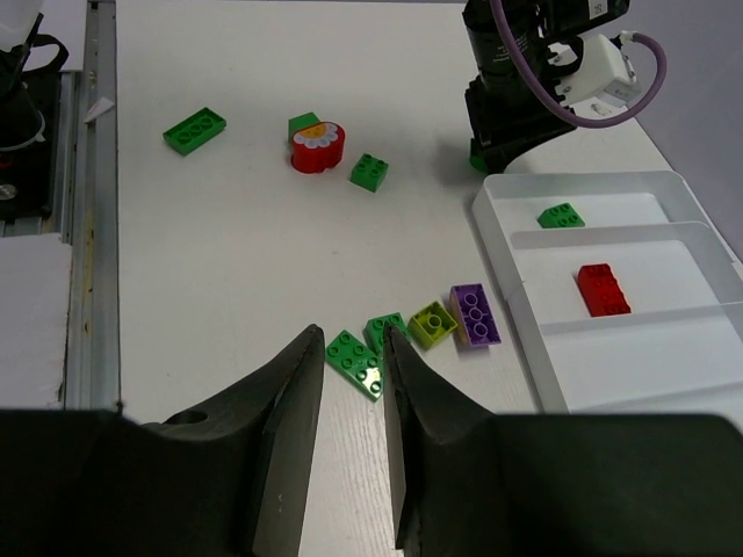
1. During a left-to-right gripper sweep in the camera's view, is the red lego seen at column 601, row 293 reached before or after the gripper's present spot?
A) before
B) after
B
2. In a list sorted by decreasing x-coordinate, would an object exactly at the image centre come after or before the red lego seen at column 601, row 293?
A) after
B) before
A
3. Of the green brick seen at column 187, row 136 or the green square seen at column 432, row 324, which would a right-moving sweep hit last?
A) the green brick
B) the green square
B
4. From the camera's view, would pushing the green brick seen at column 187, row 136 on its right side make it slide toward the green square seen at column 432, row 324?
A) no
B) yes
A
